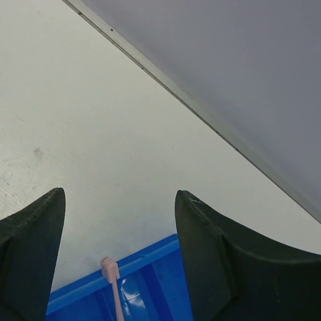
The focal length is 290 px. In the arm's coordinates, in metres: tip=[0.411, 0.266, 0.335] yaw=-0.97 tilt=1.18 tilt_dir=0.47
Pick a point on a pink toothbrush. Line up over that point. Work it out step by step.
Pink toothbrush: pixel (114, 286)
Going straight down, the gripper lands at: (54, 228)
Error right in the image ≈ 0.072 m
Error up in the image ≈ -0.075 m
Image right, in the arm's axes = (cos(yaw), sin(yaw)) = (cos(-0.97), sin(-0.97)) = (0.565, -0.825)
Image up, in the arm's axes = (-sin(yaw), cos(yaw)) = (0.825, 0.565)
Move = error right · image right + error up · image up = 0.072 · (0.565, -0.825) + (-0.075) · (0.825, 0.565) = (-0.021, -0.102) m
Target = tip + move = (0.411, 0.266) + (-0.021, -0.102) = (0.390, 0.164) m
Distance to move = √((-0.021)² + (-0.102)²) = 0.104 m
Lined up to begin with (within 0.02 m)? 0.104 ≥ 0.02, so no
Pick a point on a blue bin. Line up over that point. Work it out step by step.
Blue bin: pixel (159, 282)
Going straight down, the gripper lands at: (54, 228)
Error right in the image ≈ 0.158 m
Error up in the image ≈ -0.078 m
Image right, in the arm's axes = (cos(yaw), sin(yaw)) = (cos(-0.97), sin(-0.97)) = (0.565, -0.825)
Image up, in the arm's axes = (-sin(yaw), cos(yaw)) = (0.825, 0.565)
Move = error right · image right + error up · image up = 0.158 · (0.565, -0.825) + (-0.078) · (0.825, 0.565) = (0.025, -0.174) m
Target = tip + move = (0.411, 0.266) + (0.025, -0.174) = (0.436, 0.092) m
Distance to move = √(0.025² + (-0.174)²) = 0.176 m
Lined up to begin with (within 0.02 m)? 0.176 ≥ 0.02, so no
